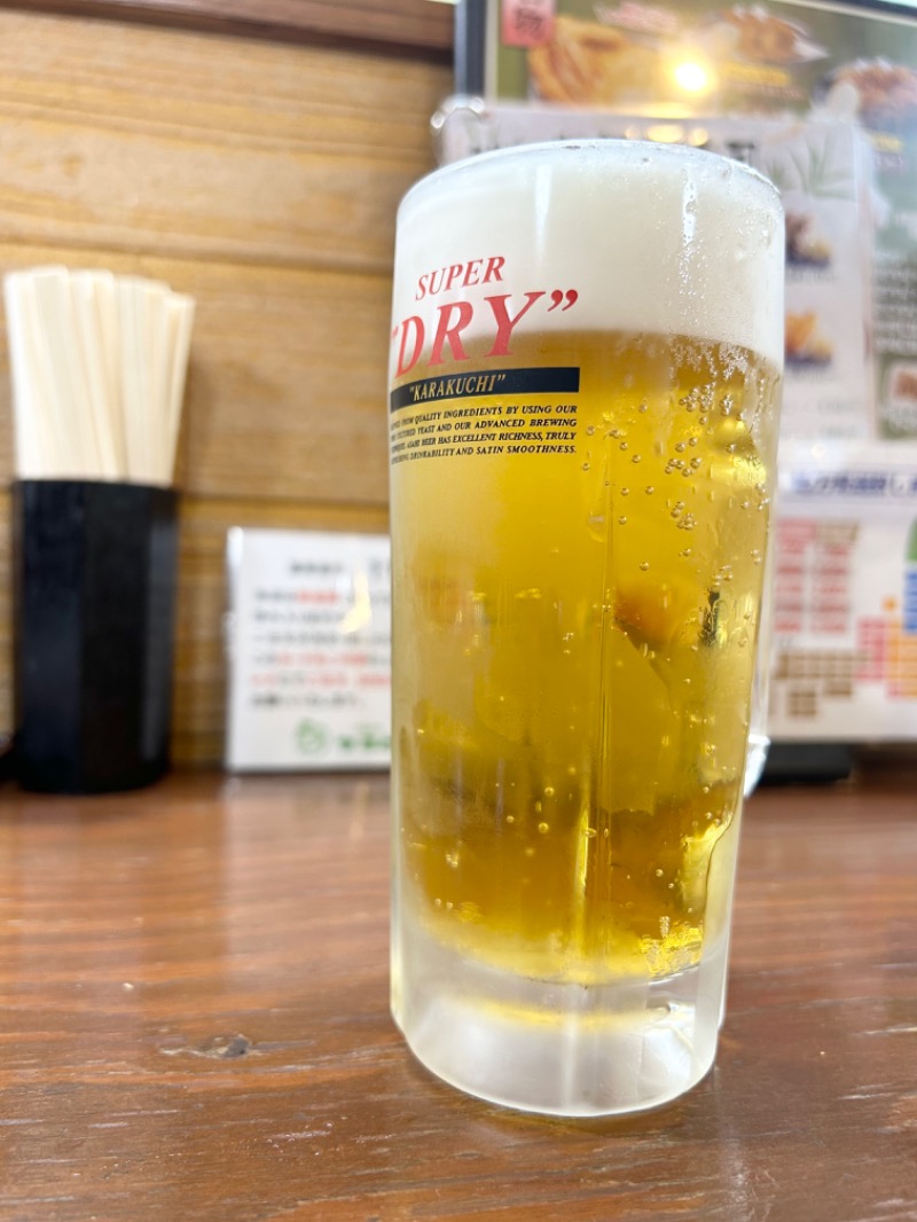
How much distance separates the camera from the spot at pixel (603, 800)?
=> about 23.1 centimetres
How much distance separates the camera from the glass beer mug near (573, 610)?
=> about 22.8 centimetres
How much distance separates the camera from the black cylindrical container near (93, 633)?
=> about 46.2 centimetres
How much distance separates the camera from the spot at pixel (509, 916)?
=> about 23.5 centimetres
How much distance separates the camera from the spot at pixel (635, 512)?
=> about 22.6 centimetres
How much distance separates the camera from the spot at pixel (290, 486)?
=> about 55.8 centimetres
